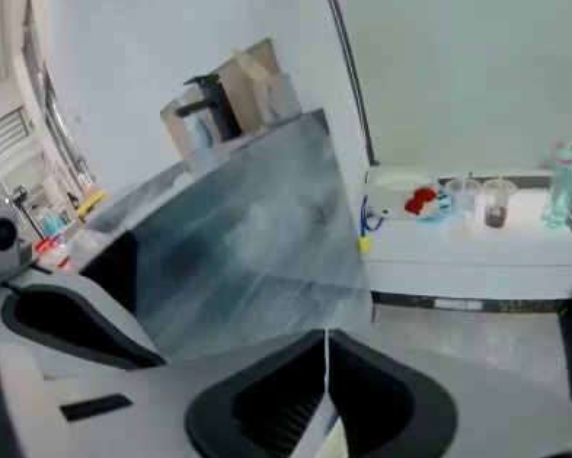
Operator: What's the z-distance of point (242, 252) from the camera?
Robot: ~29.8cm
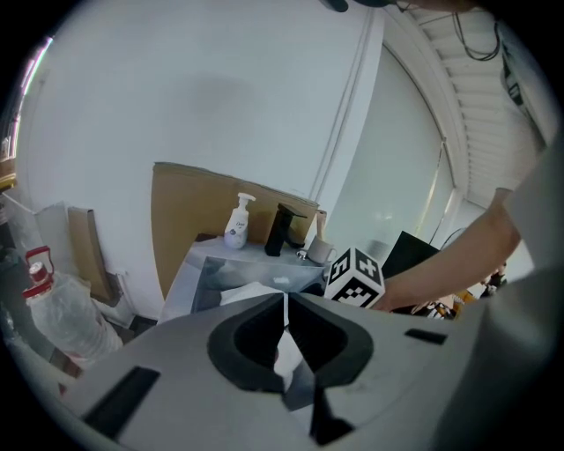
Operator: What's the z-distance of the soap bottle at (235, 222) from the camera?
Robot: ~36.7cm
